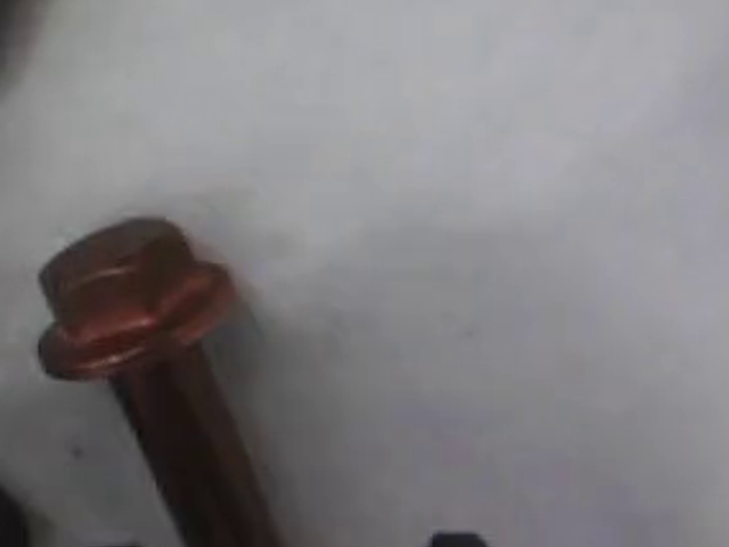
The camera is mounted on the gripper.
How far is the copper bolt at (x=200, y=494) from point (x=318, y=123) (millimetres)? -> ~40 millimetres
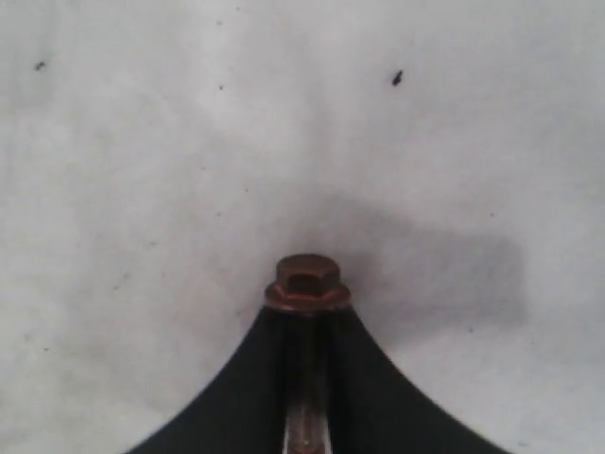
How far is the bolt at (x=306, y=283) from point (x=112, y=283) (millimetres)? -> ~51 millimetres
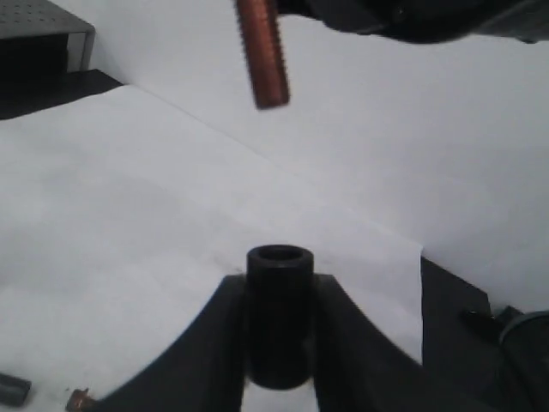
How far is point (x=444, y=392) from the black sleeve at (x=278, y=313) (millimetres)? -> ~45 millimetres
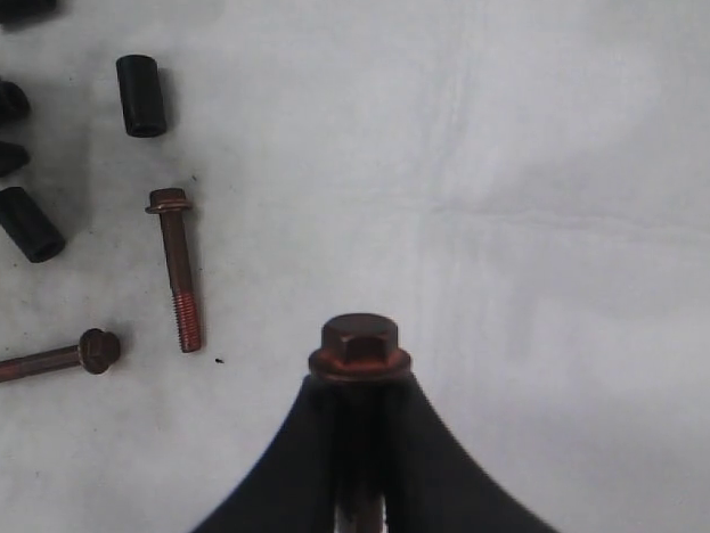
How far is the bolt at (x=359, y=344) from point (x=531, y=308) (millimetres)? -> ~161 millimetres
